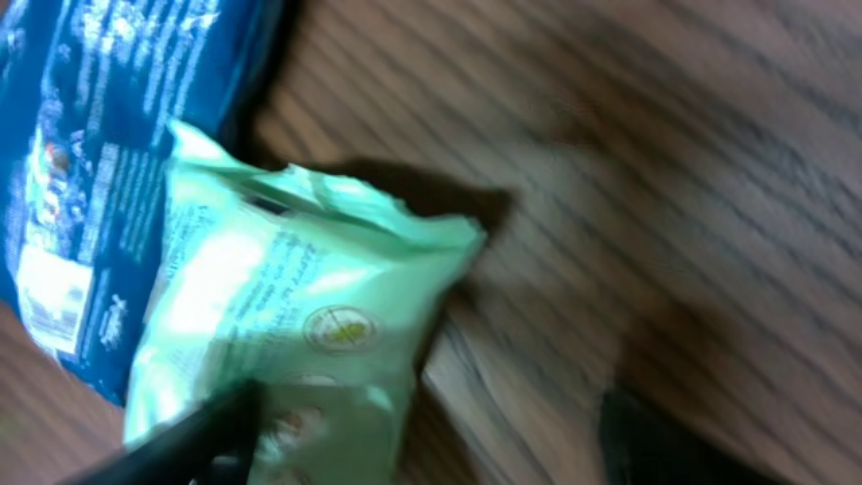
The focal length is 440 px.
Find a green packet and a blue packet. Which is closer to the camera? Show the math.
Green packet: pixel (306, 271), depth ≈ 8.6 cm
Blue packet: pixel (117, 65), depth ≈ 10.8 cm
Compare the depths: 8.6 < 10.8
Answer: green packet
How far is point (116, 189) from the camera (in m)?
0.113
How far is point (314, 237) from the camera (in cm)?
8.6
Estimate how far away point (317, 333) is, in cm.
8.8
